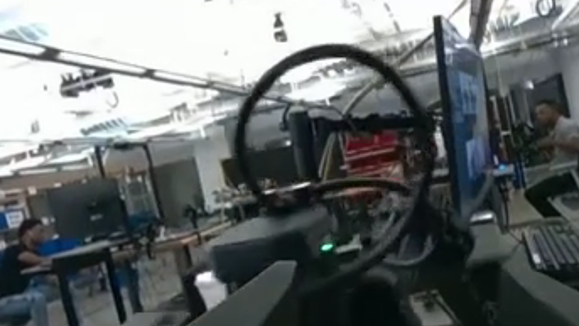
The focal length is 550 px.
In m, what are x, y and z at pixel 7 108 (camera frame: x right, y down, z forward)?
(-2.743, -0.521, 5.717)

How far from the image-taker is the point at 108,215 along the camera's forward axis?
4610mm

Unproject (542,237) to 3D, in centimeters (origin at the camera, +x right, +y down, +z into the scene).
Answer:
(65.4, 19.1, 133.7)

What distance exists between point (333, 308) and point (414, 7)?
5.299 m

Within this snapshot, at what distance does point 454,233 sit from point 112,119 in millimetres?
5595

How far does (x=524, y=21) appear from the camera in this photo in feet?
17.023

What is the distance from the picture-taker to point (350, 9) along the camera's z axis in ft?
17.333

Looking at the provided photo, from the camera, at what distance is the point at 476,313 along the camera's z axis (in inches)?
25.76

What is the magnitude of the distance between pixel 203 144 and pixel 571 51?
3.816 m

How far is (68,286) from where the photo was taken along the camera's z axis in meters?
4.417

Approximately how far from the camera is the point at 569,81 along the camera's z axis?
5.178m

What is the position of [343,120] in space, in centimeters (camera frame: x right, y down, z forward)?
(13.4, -10.0, 131.7)

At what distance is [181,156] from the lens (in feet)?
18.911

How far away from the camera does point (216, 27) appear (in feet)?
17.929

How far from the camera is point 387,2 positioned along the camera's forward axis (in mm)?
5189
